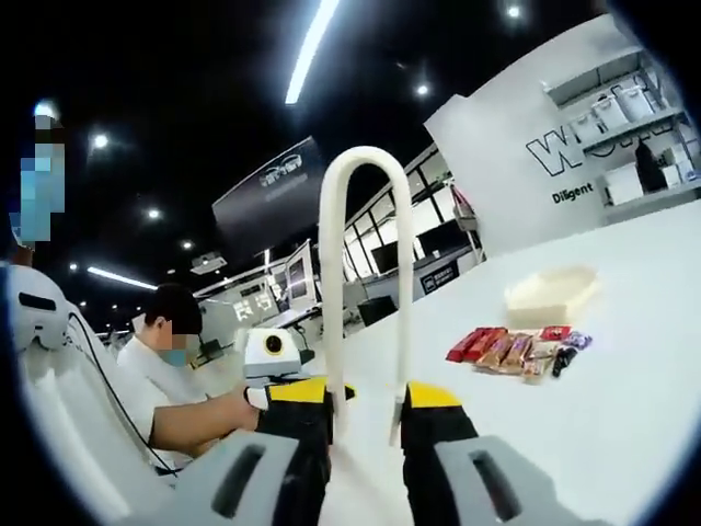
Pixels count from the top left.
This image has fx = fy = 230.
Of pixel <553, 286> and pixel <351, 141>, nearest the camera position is pixel <553, 286>.
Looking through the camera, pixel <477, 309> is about 0.513 meters away.
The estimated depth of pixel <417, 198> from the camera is 4.377 meters.
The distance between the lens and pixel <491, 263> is 1.010 meters.
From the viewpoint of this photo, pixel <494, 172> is 2.643 meters away.
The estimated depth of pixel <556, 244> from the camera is 0.712 meters.
